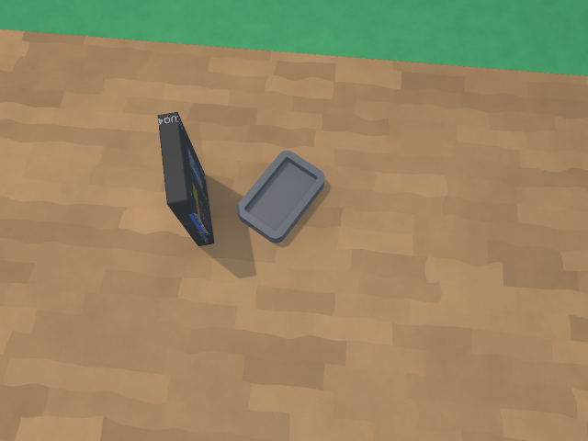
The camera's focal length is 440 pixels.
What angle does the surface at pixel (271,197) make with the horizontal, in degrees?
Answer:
About 0 degrees.
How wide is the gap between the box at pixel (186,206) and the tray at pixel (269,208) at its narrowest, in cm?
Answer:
About 2.5 cm.
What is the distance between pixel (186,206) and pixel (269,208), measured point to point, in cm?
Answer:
About 10.5 cm.
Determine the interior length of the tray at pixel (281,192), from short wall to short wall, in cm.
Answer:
About 6.4 cm.
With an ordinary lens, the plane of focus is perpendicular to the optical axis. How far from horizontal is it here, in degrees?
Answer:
About 20 degrees.
